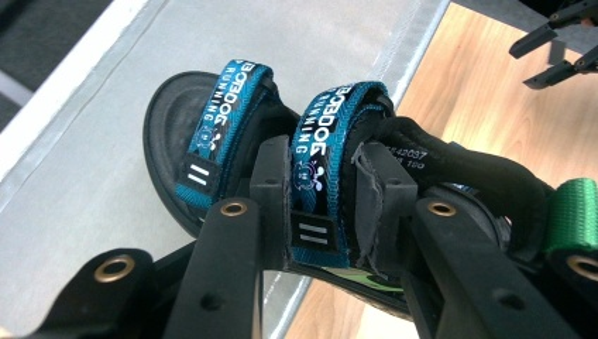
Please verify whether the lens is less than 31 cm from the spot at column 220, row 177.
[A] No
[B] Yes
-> B
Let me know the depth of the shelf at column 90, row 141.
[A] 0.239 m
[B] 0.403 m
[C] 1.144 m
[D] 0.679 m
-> A
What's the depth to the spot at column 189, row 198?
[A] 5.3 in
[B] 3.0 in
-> A
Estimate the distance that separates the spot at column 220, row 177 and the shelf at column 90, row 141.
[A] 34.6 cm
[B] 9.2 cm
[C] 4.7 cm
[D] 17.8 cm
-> D
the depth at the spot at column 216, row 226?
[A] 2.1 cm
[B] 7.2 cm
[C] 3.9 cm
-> B
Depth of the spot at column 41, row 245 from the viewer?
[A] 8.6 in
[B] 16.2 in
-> A
